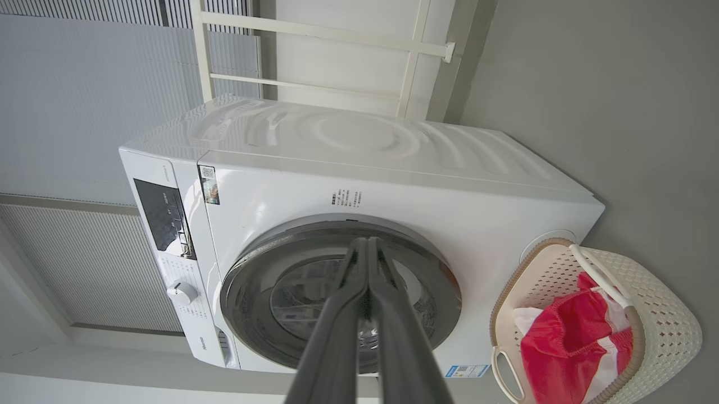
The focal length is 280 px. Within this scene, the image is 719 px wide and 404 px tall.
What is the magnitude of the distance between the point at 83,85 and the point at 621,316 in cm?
184.9

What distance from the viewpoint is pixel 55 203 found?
135.0 centimetres

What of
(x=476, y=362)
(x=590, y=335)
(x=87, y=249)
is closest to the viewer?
(x=590, y=335)

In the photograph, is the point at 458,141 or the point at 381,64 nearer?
the point at 458,141

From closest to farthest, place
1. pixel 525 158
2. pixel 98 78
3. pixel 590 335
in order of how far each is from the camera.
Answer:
pixel 590 335
pixel 525 158
pixel 98 78

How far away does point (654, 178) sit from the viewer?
0.40m

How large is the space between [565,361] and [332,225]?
0.42 metres

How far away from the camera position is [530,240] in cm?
49.5

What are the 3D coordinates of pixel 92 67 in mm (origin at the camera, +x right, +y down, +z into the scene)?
(-1114, -565, 1092)

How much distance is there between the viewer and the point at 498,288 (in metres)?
0.56

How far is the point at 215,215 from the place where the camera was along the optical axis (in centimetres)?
45.3

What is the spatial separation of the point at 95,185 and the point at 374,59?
1.50 metres

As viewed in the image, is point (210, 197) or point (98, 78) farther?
point (98, 78)

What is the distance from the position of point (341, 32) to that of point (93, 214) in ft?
4.99

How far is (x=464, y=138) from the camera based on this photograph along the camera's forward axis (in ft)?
2.15

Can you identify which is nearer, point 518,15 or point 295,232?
point 295,232

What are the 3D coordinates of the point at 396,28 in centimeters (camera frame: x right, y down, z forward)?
(15.5, -71.2, 111.1)

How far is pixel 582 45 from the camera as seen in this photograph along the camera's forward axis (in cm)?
55.8

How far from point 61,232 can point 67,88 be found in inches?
31.44

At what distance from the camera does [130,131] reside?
4.018ft

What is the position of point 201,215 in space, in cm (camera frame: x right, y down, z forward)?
(-26.2, 2.4, 45.6)

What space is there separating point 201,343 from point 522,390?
69.0 cm

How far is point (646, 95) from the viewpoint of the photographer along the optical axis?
41.8 cm
